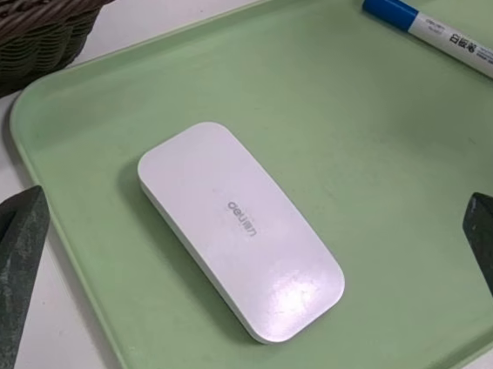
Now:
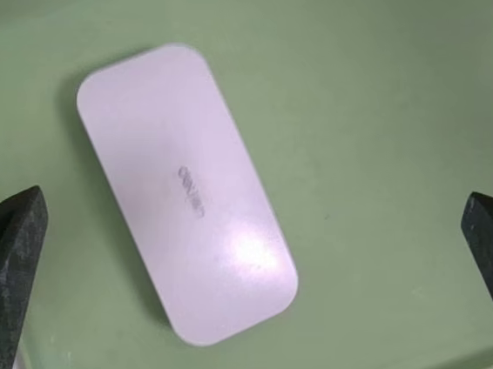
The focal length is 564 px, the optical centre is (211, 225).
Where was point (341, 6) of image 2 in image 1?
[315, 82]
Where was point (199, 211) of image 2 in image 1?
[251, 231]
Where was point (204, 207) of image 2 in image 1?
[254, 227]
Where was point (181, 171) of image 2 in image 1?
[230, 204]
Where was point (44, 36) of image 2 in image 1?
[101, 142]
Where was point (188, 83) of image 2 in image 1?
[220, 144]
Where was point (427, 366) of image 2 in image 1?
[471, 337]
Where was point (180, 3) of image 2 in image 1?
[196, 101]
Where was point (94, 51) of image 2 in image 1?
[140, 146]
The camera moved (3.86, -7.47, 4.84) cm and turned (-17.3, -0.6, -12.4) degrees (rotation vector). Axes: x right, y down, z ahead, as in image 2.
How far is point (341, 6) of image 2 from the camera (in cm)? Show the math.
In image 1: (315, 82)
Lens distortion: small
With the camera's turn undone = (315, 82) rotated by (17.3, 0.6, 12.4) degrees = (387, -88)
Disparity in y = -88 - 6 = -94 px
Pixels from centre = -88 - 225 = -313 px
Depth = (focal length * move down - pixels from centre * move ahead) / disparity = (564 * (-7.47) - (-313) * 4.84) / (-94) = (-4213.08 - (-1514.92)) / (-94) = -2698.16 / (-94) = 28.7 cm
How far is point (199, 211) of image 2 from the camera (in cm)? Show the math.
In image 1: (251, 231)
Lens distortion: small
With the camera's turn undone = (251, 231) rotated by (17.3, 0.6, 12.4) degrees = (275, 67)
Disparity in y = 67 - 211 = -144 px
Pixels from centre = 67 - 225 = -158 px
Depth = (focal length * move down - pixels from centre * move ahead) / disparity = (564 * (-7.47) - (-158) * 4.84) / (-144) = (-4213.08 - (-764.72)) / (-144) = -3448.36 / (-144) = 23.9 cm
